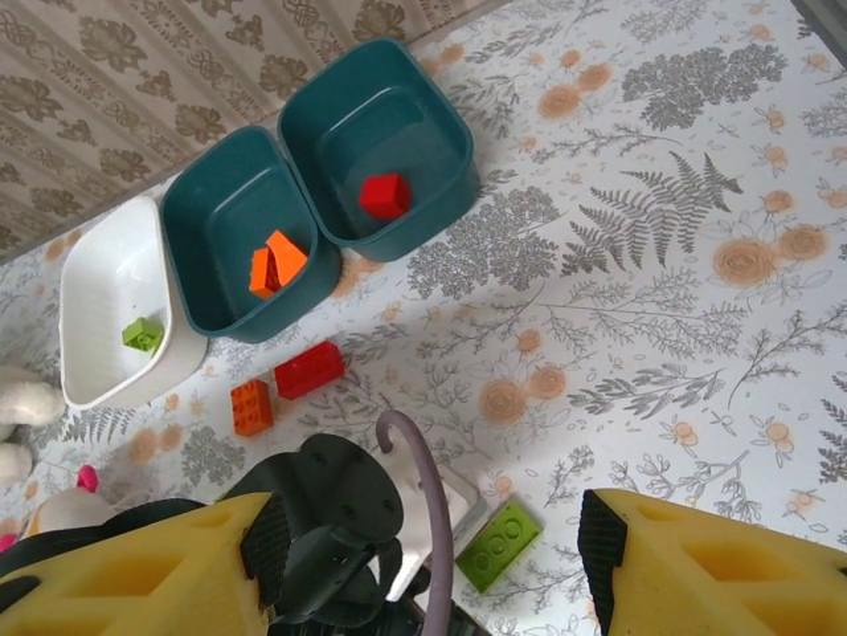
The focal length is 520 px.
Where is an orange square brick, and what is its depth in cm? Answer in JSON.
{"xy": [252, 398], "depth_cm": 50.6}
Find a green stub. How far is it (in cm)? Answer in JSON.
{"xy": [510, 530], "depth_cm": 38.2}
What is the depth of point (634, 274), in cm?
42.3
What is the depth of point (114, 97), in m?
0.650
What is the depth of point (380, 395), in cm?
47.5
